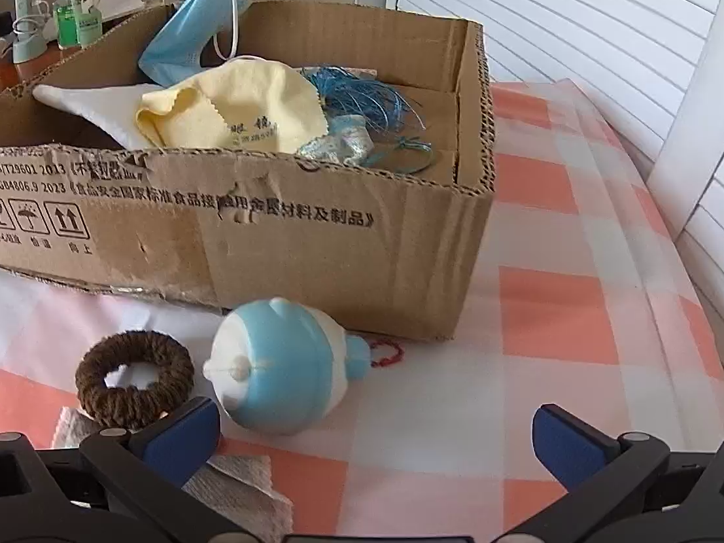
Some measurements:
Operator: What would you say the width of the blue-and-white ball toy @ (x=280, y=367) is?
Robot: 4.4 centimeters
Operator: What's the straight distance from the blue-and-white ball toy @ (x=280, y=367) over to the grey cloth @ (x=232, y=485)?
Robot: 4.1 centimeters
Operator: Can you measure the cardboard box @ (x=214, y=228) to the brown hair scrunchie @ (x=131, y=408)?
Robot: 6.8 centimeters
